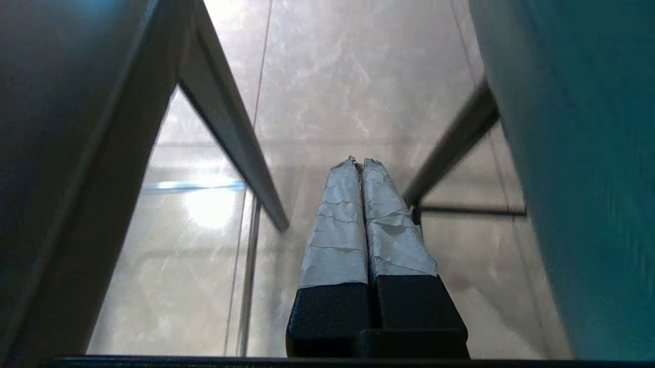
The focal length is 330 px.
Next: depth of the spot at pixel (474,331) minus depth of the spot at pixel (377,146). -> About -8.1 inches.
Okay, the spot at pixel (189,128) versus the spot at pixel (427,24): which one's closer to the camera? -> Should be the spot at pixel (189,128).
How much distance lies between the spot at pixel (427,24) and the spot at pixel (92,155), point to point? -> About 44.7 inches, straight-line.
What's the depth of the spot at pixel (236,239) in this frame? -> Maybe 29.4 inches.
